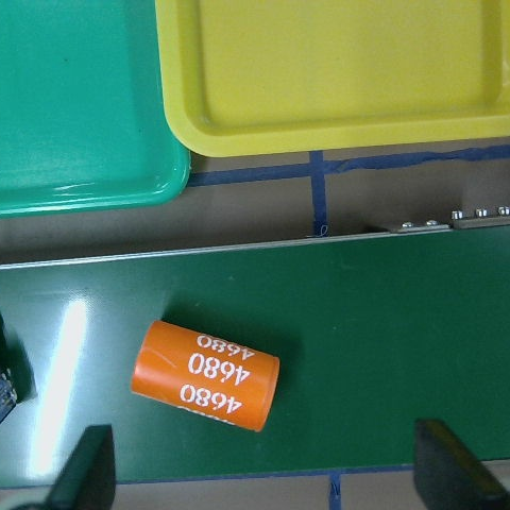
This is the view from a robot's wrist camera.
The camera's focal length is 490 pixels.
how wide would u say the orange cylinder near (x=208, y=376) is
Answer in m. 0.046 meters
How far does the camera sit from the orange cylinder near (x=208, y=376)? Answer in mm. 286 millimeters
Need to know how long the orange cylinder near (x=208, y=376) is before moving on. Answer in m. 0.082 meters
